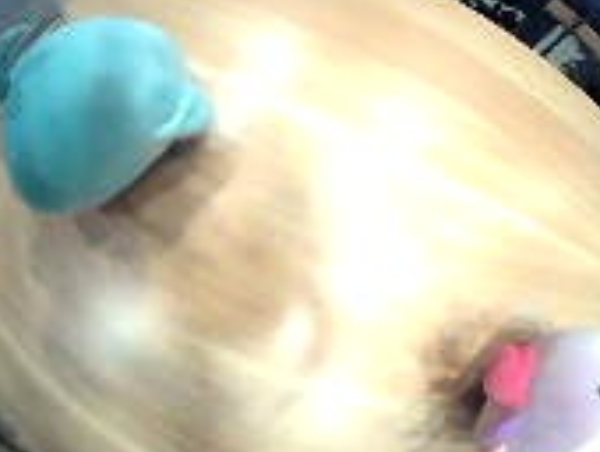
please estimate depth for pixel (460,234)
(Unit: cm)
around 17.9 cm
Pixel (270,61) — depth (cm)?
around 18.6 cm
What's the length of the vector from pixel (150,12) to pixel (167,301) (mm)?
around 244 mm
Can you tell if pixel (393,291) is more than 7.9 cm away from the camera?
yes
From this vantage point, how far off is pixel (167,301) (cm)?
around 16.0 cm
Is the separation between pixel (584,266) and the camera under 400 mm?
yes
